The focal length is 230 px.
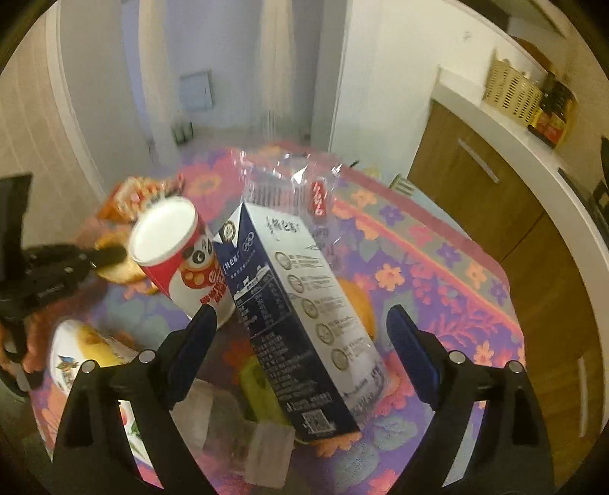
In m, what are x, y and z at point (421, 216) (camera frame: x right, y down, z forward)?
(0.134, -0.036, 0.240)

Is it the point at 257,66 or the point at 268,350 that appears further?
the point at 257,66

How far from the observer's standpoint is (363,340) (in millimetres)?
117

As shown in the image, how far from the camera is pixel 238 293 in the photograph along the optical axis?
0.397 ft

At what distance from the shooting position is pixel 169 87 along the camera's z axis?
0.614 meters

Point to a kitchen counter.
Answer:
[533,152]

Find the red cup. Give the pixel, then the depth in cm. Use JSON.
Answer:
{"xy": [179, 251], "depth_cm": 11.1}

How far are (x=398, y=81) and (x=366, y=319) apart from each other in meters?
0.533

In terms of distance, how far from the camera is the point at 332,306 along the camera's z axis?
119 millimetres

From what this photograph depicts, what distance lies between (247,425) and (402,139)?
0.654 m

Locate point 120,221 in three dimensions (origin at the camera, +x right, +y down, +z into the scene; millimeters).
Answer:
(-215, -31, 214)

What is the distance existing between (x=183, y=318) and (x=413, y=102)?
619 mm

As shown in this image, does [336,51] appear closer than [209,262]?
No

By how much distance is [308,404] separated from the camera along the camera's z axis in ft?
0.293

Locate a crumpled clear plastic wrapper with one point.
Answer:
[305, 179]

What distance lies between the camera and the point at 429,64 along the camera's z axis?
35.8 cm

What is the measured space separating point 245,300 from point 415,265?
0.159m

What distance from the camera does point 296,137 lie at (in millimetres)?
866

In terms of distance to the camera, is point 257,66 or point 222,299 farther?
point 257,66

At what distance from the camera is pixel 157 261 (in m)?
0.104
